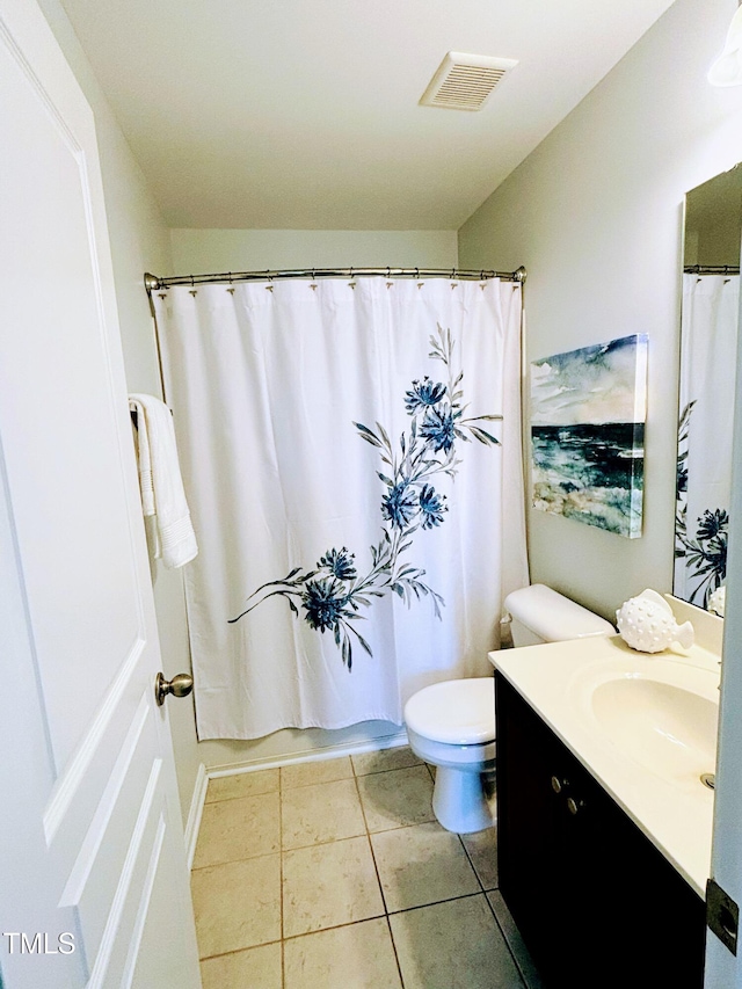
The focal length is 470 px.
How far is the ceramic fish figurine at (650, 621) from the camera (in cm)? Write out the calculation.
Edges: (617, 627), (693, 627)
Real size: about 20.2 cm
Apparent size = 693 - 617 = 76 px
Depth = focal length * real size / apparent size = 470 * 20.2 / 76 = 124.9 cm
